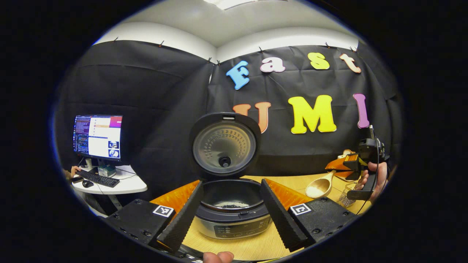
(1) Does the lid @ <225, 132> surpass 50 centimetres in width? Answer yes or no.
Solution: no
